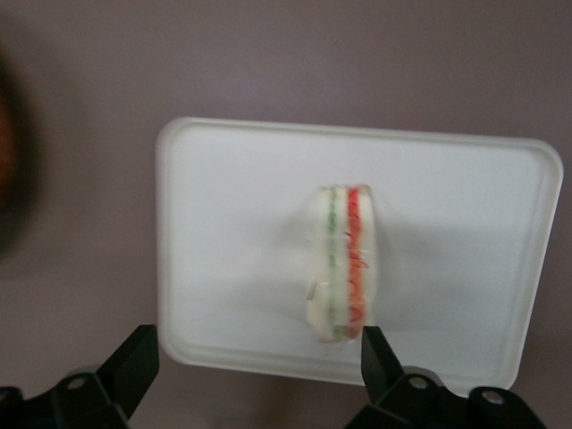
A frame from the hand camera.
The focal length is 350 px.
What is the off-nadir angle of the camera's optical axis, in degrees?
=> 13
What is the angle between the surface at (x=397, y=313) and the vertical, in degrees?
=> 89
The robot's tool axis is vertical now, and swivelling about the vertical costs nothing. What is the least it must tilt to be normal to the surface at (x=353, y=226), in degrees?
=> 37
